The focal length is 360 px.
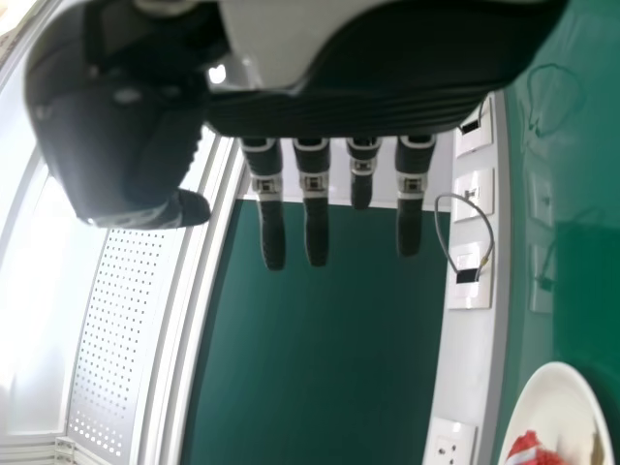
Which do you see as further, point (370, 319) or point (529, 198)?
point (370, 319)

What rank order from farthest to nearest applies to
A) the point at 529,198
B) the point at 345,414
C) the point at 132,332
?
the point at 132,332 > the point at 345,414 > the point at 529,198

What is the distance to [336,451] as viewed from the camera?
1.855 ft

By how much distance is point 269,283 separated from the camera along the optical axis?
70.9cm

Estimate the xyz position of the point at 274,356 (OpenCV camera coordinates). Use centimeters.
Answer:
(-11.9, 24.6, 66.0)

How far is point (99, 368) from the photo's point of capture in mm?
741

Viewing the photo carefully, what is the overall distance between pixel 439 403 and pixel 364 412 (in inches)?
5.17

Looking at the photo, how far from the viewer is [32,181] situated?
74.8 centimetres

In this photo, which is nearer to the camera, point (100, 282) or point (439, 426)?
point (439, 426)

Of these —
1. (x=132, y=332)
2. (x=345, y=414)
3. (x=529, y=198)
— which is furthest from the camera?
(x=132, y=332)

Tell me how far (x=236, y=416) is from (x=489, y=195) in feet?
2.028

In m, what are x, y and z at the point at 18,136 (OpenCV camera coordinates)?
(-0.835, -0.240, 0.707)

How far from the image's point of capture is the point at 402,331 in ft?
2.039

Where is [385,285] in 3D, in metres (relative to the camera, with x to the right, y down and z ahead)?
(0.089, 0.107, 0.659)

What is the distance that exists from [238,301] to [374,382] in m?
0.312

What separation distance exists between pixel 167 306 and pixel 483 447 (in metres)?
0.660

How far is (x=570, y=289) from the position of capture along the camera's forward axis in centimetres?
29.2

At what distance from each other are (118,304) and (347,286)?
1.840 ft

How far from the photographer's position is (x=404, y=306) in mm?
637

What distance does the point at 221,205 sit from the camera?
759 mm

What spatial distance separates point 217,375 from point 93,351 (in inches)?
14.87

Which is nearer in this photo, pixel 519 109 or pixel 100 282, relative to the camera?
pixel 519 109

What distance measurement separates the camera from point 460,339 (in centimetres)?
55.3
